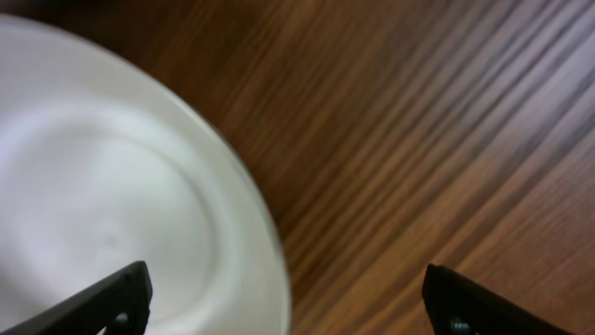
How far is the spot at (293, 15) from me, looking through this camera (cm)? 12.9 cm
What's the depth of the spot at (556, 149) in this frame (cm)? 13.7 cm
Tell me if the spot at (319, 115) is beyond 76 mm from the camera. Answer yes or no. yes
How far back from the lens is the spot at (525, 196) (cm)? 14.4 cm
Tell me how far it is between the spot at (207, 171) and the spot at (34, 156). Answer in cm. 9.0 cm
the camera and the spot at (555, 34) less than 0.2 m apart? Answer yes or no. yes
